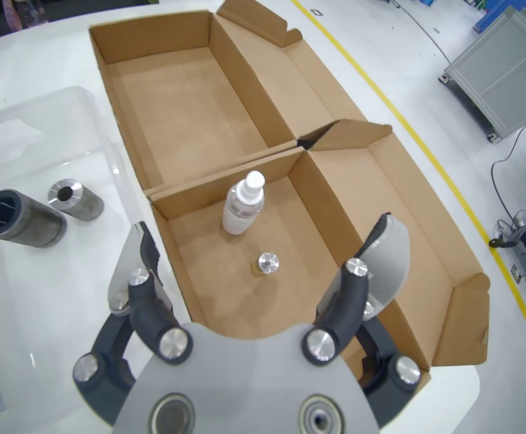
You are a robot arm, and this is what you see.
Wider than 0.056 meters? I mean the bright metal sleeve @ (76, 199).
no
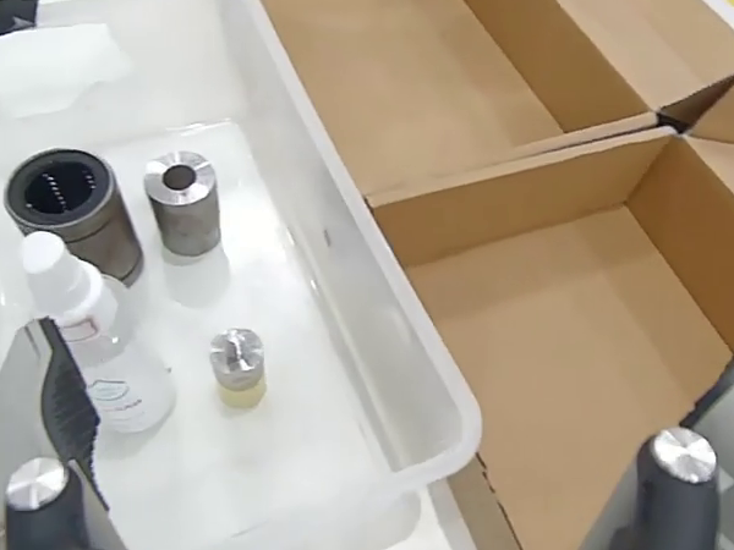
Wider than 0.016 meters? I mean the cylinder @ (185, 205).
yes
